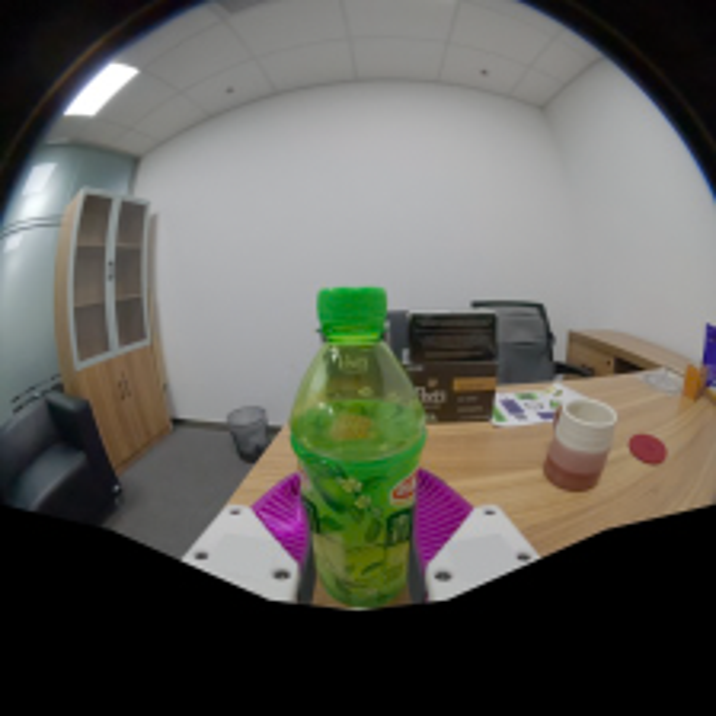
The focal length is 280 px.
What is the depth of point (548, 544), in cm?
14.9
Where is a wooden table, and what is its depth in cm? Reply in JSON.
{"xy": [544, 513], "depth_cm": 18.9}
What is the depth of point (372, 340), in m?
0.099
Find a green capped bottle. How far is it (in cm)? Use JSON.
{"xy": [353, 449], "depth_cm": 8.6}
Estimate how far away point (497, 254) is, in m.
1.466
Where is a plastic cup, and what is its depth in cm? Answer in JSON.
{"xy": [583, 442], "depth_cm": 19.6}
